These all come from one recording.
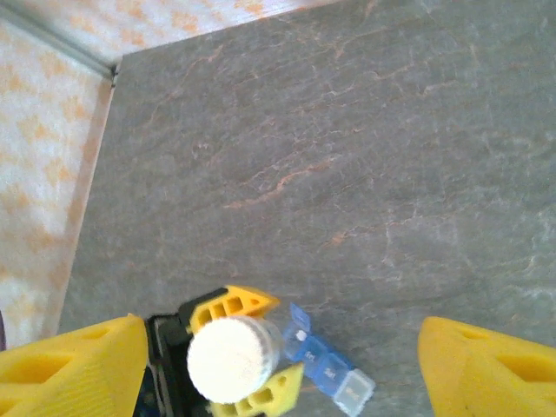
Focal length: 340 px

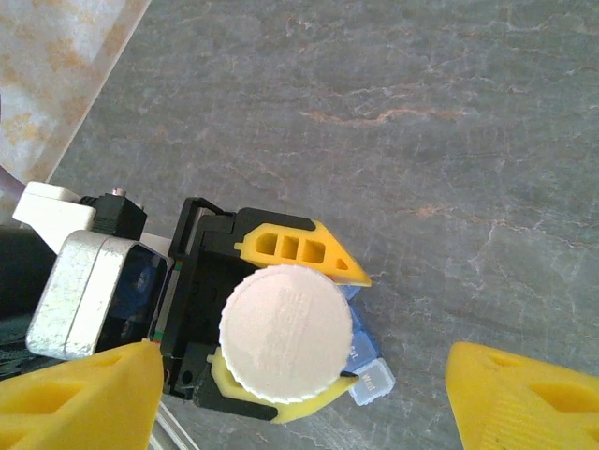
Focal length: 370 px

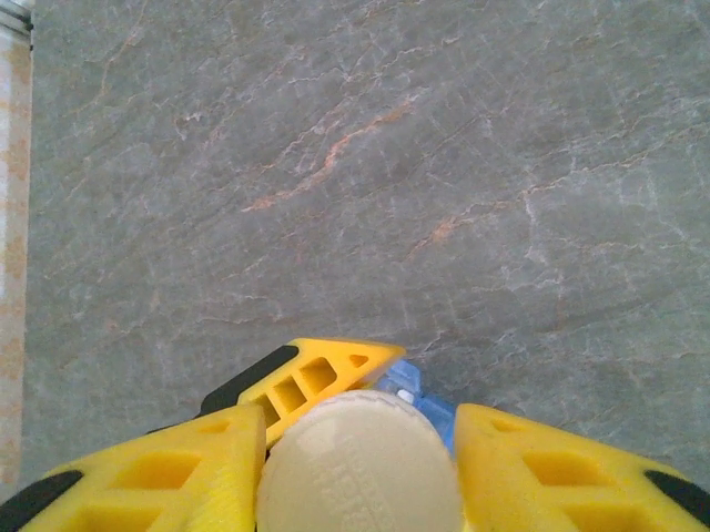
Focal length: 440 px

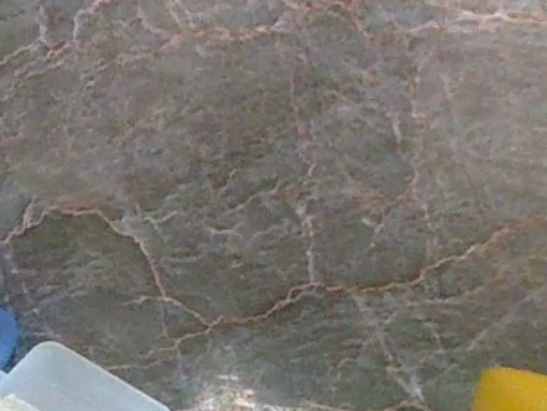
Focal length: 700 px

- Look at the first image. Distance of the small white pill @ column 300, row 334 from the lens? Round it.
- 16 in
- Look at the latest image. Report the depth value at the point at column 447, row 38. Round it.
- 4 in
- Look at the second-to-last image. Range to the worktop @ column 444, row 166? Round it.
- 12 in
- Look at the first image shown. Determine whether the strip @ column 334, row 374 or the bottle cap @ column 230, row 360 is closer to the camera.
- the bottle cap
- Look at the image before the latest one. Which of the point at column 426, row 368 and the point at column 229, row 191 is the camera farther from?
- the point at column 229, row 191
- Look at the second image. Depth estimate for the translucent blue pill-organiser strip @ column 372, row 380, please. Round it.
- 13 in
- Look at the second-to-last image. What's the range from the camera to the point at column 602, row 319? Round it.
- 11 in
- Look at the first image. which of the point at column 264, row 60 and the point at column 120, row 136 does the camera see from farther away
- the point at column 120, row 136
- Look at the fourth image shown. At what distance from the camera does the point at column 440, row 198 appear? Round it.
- 4 in
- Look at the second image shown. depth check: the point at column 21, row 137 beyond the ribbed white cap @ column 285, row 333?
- yes
